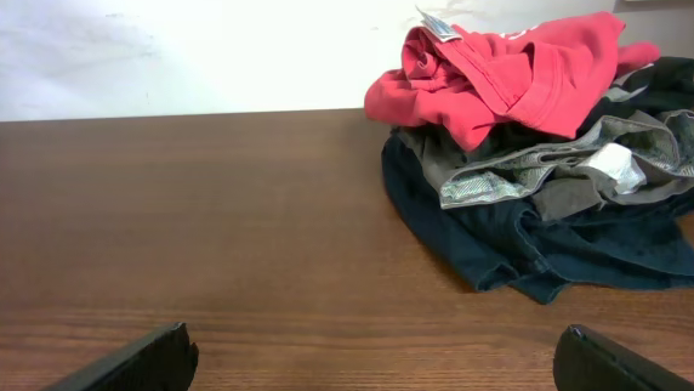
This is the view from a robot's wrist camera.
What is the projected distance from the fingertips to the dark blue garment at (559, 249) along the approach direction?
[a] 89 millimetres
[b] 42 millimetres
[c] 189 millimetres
c
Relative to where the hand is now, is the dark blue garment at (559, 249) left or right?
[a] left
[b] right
b
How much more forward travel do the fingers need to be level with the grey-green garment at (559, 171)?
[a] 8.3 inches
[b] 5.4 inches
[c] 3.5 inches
a
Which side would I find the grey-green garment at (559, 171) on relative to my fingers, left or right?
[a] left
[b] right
b
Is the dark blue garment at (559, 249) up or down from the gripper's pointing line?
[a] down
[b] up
a
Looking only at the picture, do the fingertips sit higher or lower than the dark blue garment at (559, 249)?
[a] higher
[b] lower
b
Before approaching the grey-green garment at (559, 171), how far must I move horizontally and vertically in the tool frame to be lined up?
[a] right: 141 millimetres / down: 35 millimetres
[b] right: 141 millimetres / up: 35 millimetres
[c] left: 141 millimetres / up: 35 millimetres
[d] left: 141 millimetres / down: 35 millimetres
a
